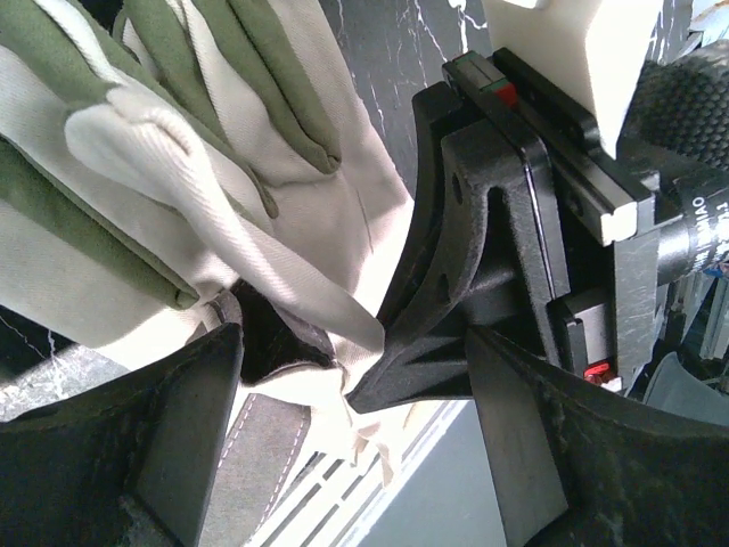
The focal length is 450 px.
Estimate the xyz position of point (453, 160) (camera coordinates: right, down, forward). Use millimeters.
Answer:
(23, -27, 103)

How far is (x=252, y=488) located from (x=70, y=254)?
117 millimetres

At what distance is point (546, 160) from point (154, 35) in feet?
0.393

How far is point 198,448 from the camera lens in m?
0.109

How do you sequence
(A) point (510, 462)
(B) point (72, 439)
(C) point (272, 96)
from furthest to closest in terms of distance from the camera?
(C) point (272, 96) > (A) point (510, 462) > (B) point (72, 439)

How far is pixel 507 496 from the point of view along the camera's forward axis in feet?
0.356

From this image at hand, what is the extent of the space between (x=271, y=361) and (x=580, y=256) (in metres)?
0.106

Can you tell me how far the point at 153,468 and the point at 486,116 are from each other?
105 millimetres

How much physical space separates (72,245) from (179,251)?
0.028 meters

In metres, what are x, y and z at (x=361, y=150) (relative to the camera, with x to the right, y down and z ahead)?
(0.003, -0.054, 0.190)

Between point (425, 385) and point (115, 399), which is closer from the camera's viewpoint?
point (115, 399)

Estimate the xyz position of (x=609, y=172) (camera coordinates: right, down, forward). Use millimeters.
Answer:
(50, -21, 87)

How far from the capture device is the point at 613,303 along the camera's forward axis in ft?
0.376

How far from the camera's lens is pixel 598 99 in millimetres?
88

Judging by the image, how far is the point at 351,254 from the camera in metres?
0.198

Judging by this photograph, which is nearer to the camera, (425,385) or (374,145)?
(425,385)

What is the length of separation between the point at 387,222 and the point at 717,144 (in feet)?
0.422

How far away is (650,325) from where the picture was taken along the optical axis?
119 mm

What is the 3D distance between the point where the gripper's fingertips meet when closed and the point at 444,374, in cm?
4.1

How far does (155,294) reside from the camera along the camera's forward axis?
0.457 ft

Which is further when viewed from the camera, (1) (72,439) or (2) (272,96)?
(2) (272,96)

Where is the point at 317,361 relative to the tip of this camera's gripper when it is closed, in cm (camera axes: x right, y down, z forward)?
(-1.2, 1.0, 0.4)

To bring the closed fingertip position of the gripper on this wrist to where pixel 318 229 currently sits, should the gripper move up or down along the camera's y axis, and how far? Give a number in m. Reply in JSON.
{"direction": "up", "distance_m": 0.038}

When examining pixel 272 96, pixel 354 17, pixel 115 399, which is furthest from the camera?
pixel 354 17

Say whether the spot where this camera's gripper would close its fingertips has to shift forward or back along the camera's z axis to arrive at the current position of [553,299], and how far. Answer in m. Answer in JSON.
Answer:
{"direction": "back", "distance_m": 0.027}

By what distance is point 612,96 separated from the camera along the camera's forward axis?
0.087 meters

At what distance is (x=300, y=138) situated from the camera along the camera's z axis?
0.164 m
